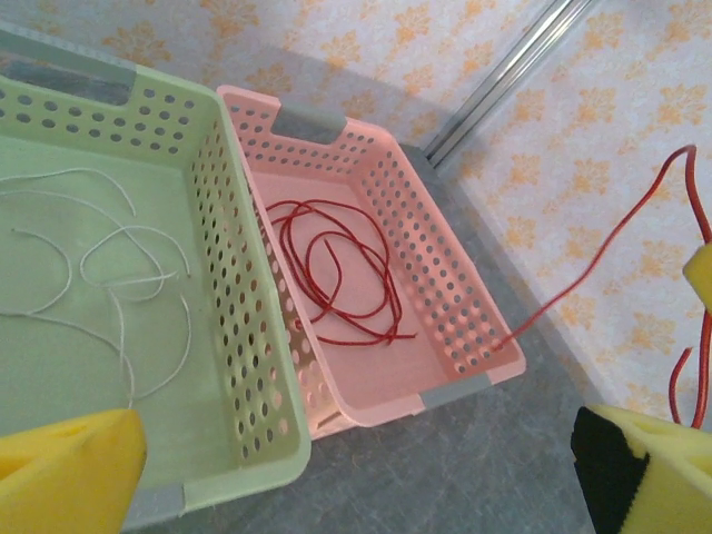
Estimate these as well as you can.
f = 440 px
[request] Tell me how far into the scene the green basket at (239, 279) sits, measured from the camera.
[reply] The green basket at (239, 279) sits about 29.7 cm away.
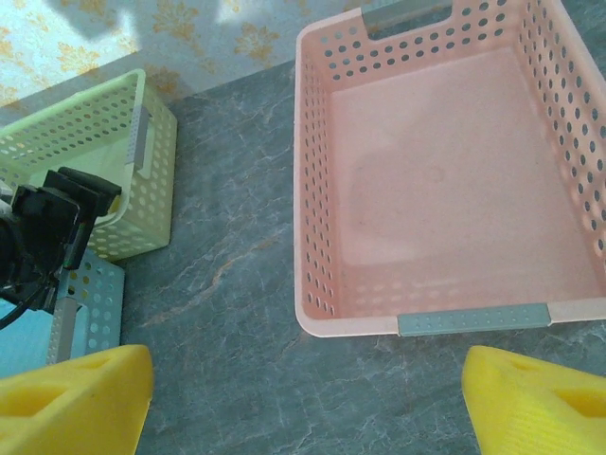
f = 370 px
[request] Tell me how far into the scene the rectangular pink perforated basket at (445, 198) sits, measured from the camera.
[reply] The rectangular pink perforated basket at (445, 198) sits about 32.5 cm away.
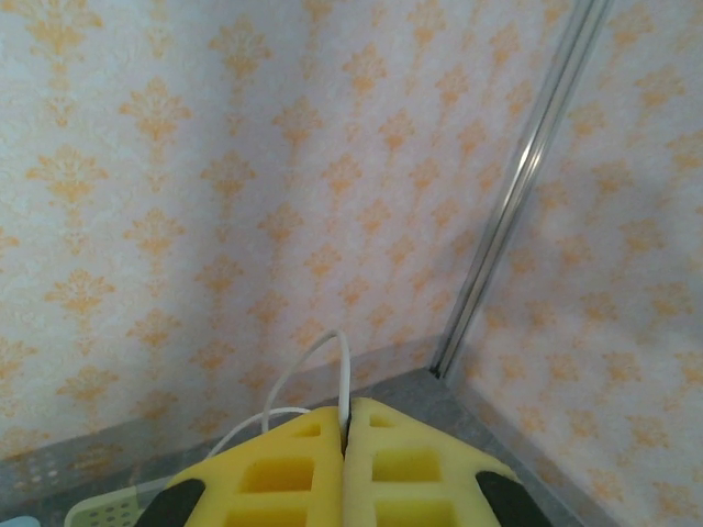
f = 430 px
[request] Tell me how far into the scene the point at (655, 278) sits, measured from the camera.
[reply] The point at (655, 278) sits about 58.9 cm away.
